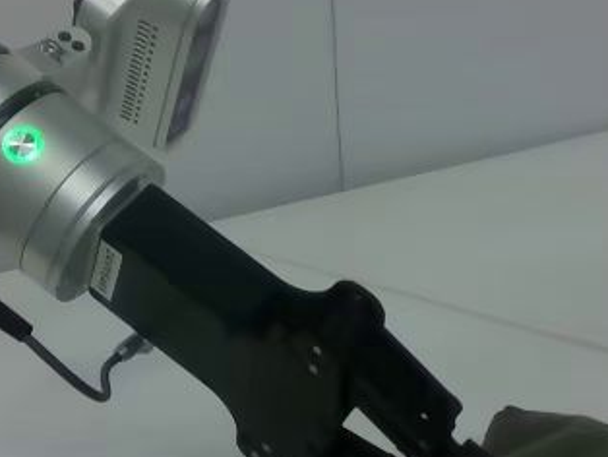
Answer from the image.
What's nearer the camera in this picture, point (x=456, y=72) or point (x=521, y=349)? Point (x=521, y=349)
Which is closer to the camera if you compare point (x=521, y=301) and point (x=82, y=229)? Point (x=82, y=229)
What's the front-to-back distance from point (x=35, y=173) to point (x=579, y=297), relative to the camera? About 0.32 m
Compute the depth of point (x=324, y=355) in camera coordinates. About 0.37 m
